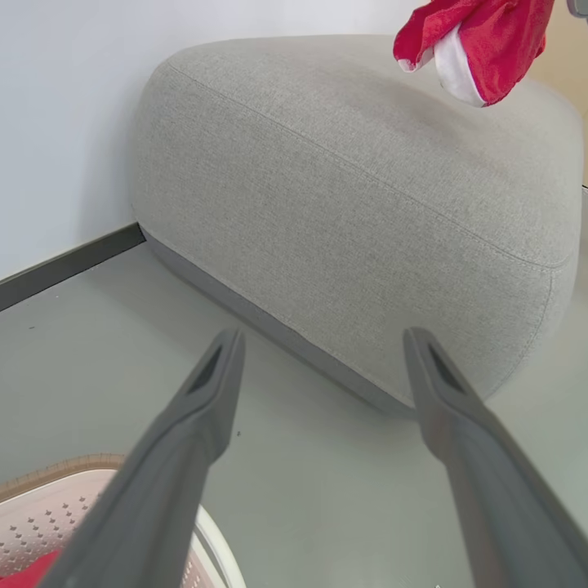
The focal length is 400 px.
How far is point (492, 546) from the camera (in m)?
0.060
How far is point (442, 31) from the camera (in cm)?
39.3
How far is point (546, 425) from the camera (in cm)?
67.3
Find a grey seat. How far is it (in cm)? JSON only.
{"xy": [349, 197], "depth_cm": 39.1}
